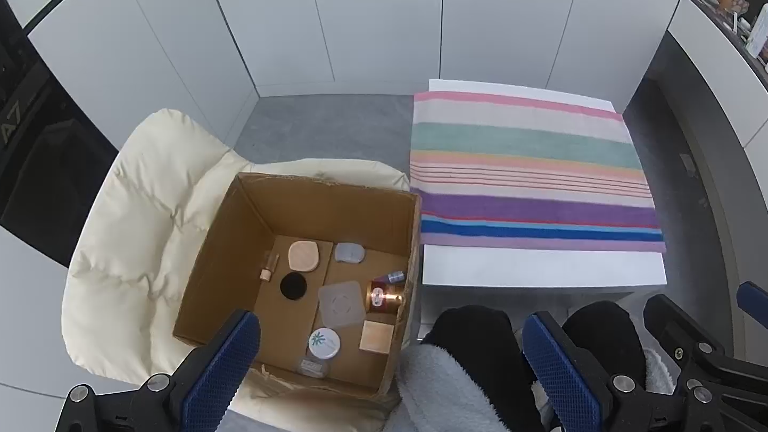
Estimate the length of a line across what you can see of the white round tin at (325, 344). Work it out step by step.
True size: about 5.8 cm
Edges: (309, 336), (339, 351)
Size in pixels = sqrt((339 - 309)^2 + (351 - 336)^2) = 34 px
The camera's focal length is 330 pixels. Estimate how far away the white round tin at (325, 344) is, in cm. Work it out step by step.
Distance = focal length * true size / size in pixels = 330 * 5.8 / 34 = 56.3 cm
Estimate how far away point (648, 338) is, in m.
0.852
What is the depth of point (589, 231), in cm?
58.1
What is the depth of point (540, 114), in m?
0.728
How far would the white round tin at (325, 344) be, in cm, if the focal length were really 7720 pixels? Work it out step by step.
Distance = focal length * true size / size in pixels = 7720 * 5.8 / 34 = 1316.9 cm
